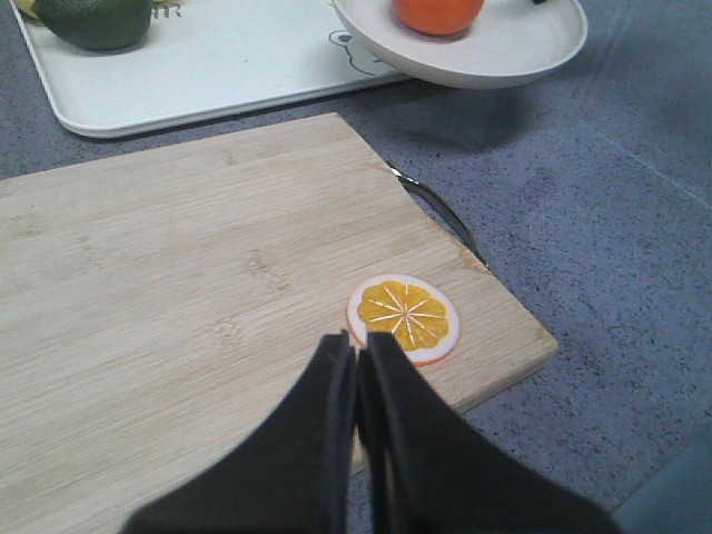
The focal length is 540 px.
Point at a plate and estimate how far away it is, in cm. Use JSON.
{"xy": [517, 41], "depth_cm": 42.5}
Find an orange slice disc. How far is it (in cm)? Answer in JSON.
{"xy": [402, 305], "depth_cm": 28.8}
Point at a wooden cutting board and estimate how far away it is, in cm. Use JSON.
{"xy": [176, 278], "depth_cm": 28.7}
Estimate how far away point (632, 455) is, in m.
0.265
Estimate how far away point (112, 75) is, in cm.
44.2
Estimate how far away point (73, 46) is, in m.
0.466
